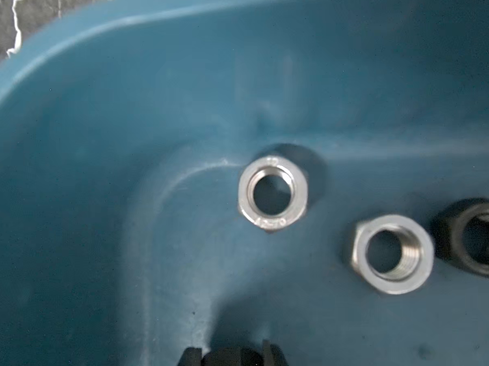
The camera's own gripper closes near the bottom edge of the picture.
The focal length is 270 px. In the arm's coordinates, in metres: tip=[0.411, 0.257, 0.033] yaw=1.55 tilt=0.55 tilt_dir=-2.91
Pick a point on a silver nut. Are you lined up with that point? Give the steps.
Silver nut: pixel (405, 278)
Spot straight below the gripper: (234, 360)
Error right in the picture: about 0.055 m
Error up in the picture: about 0.028 m
Picture right, in the arm's axes = (cos(yaw), sin(yaw)) = (cos(1.55), sin(1.55)) = (0.021, 1.000)
Picture up, in the arm's axes = (-sin(yaw), cos(yaw)) = (-1.000, 0.021)
Move = error right * picture right + error up * picture up = 0.055 * (0.021, 1.000) + 0.028 * (-1.000, 0.021) = (-0.027, 0.056) m
Target = tip + move = (0.411, 0.257) + (-0.027, 0.056) = (0.384, 0.313) m
Length of the move = sqrt((-0.027)^2 + 0.056^2) = 0.062 m
Lined up (within 0.02 m)? 0.062 >= 0.02, so no
